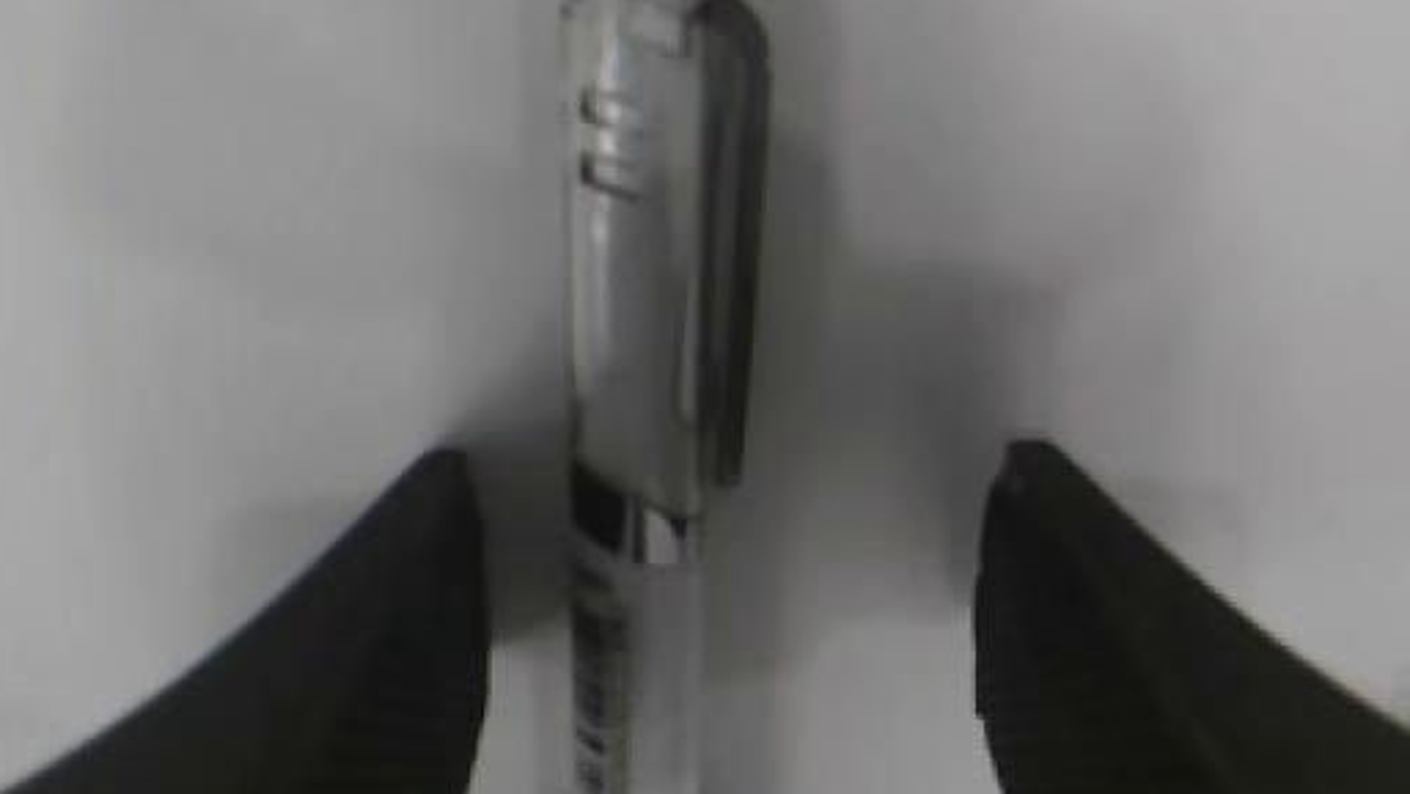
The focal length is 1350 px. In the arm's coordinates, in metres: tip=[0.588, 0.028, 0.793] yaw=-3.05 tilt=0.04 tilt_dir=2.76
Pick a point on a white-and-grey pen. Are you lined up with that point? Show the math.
White-and-grey pen: at (666, 56)
Where the gripper would land: (723, 486)
Offset right in the image ≈ -0.004 m
Offset up in the image ≈ 0.043 m
Image right, in the arm's axes = (cos(yaw), sin(yaw)) = (cos(-3.05), sin(-3.05)) = (-0.996, -0.091)
Image up, in the arm's axes = (-sin(yaw), cos(yaw)) = (0.091, -0.996)
Move = offset right × image right + offset up × image up = -0.004 × (-0.996, -0.091) + 0.043 × (0.091, -0.996) = (0.008, -0.042) m
New position = tip + move = (0.588, 0.028) + (0.008, -0.042) = (0.596, -0.014) m
Distance to move = √(0.008² + (-0.042)²) = 0.043 m
Lined up (within 0.02 m)? 0.043 ≥ 0.02, so no
